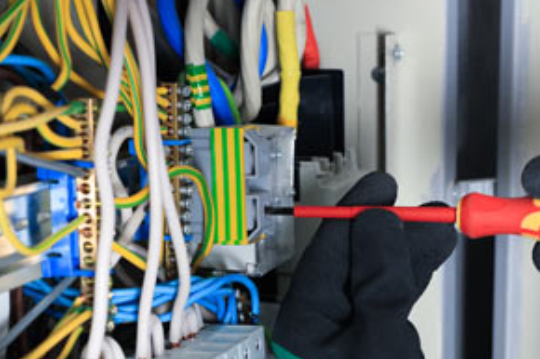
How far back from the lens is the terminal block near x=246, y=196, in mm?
487
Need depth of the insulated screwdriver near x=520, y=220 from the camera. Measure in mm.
442
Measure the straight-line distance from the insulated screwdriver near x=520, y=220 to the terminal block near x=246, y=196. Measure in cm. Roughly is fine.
14
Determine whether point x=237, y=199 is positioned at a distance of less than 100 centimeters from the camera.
yep
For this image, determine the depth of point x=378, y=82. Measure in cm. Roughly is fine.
62
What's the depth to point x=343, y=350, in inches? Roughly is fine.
18
